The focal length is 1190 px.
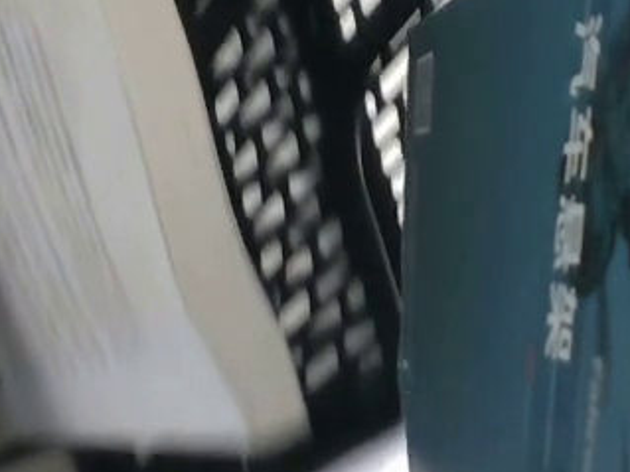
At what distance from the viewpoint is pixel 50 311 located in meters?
0.298

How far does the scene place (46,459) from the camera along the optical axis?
37.7cm

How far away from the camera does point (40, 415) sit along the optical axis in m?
0.343

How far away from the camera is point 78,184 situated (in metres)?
0.252

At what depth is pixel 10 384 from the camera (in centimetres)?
35.3

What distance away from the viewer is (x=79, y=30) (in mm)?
225

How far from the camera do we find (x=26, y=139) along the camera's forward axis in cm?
26.5

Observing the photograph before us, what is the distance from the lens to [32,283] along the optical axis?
300mm

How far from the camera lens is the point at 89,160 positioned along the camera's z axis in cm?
24.3
